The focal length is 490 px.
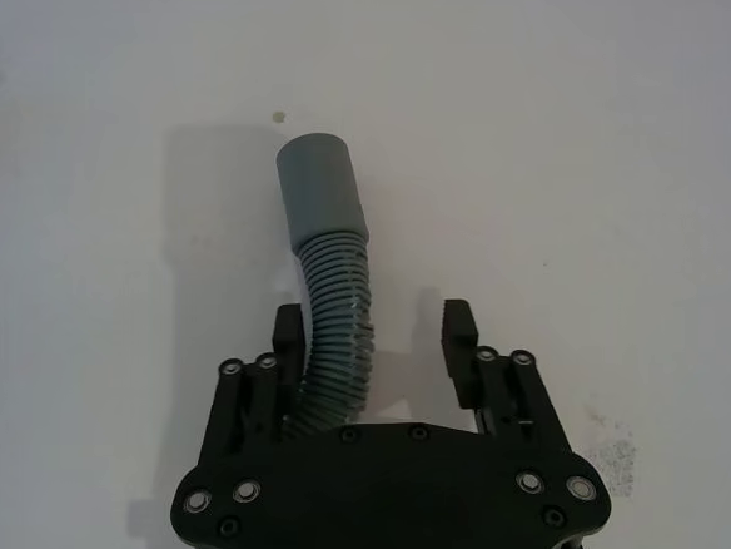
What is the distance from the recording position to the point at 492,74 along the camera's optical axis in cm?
23.1

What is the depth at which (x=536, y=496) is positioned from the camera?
0.342 feet

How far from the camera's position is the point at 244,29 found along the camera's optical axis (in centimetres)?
23.4

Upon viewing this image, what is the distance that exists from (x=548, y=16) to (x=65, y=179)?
0.784 feet

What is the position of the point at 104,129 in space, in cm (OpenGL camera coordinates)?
(-11.5, 6.4, -21.2)

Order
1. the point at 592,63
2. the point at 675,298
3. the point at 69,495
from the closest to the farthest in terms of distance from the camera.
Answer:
1. the point at 69,495
2. the point at 675,298
3. the point at 592,63

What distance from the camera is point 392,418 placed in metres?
0.18

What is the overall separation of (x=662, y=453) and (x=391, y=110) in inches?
6.79

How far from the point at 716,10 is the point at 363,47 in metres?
0.18

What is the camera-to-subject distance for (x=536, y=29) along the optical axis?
0.789ft

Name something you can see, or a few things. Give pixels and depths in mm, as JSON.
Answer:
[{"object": "socket cuff", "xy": [316, 183], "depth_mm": 175}]

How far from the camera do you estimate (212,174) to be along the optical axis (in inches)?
8.16

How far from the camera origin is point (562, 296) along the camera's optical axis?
0.644 feet

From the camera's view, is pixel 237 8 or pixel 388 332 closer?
pixel 388 332

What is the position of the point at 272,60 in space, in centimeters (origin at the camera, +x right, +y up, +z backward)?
(-4.4, 10.1, -22.8)

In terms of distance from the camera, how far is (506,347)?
18.9 centimetres

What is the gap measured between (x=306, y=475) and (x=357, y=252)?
0.273ft

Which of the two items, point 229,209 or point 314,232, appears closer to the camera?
point 314,232
